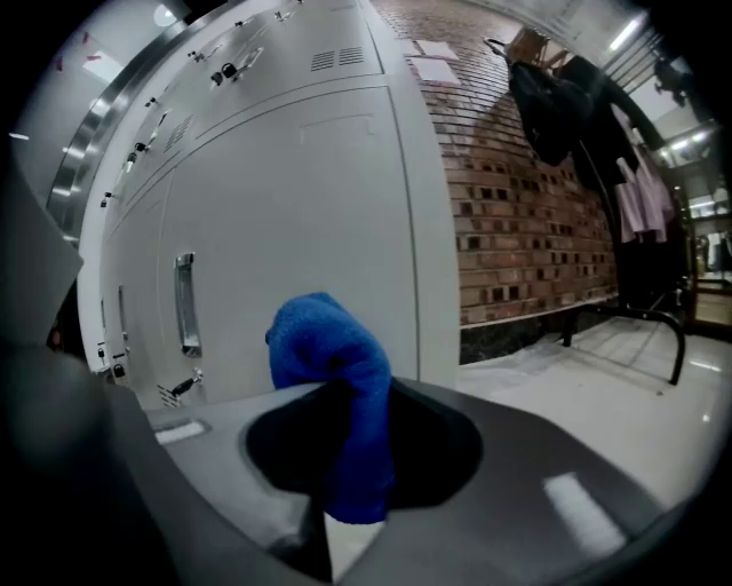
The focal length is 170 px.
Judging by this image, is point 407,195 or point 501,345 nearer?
point 407,195

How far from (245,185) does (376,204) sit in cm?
12.2

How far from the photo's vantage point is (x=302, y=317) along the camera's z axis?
95 millimetres

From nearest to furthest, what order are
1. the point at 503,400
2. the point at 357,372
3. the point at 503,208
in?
1. the point at 357,372
2. the point at 503,400
3. the point at 503,208

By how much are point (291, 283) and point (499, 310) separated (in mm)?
661

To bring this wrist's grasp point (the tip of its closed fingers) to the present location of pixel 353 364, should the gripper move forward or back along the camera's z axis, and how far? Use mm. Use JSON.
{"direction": "back", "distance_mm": 18}

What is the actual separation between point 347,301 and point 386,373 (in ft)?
0.17

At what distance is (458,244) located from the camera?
0.53 meters

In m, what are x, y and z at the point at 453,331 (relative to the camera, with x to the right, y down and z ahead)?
(0.060, 0.029, 0.113)

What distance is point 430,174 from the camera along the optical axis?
110 millimetres

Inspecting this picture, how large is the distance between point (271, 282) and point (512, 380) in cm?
57.2

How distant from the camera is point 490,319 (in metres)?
0.53

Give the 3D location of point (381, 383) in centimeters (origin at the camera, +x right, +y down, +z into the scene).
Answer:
(0.7, 5.2, 8.9)

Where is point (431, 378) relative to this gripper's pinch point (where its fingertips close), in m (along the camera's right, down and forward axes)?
(0.054, 0.012, 0.009)

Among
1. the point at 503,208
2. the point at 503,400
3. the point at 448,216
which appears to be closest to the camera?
the point at 448,216

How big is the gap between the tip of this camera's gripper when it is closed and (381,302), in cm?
4.9

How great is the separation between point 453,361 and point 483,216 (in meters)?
0.61

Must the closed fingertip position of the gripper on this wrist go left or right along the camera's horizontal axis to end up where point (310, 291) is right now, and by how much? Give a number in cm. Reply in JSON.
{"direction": "left", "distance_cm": 3.4}

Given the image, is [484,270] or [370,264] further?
[484,270]

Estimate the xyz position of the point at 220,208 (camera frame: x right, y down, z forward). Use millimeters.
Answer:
(-140, -78, 125)

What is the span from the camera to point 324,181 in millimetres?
116

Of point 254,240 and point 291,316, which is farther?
point 254,240

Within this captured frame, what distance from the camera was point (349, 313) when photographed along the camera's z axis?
118 millimetres

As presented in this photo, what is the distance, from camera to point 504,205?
50.5 centimetres

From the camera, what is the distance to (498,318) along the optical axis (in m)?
0.52

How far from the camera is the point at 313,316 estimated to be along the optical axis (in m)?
0.10

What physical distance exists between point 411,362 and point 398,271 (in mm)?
65
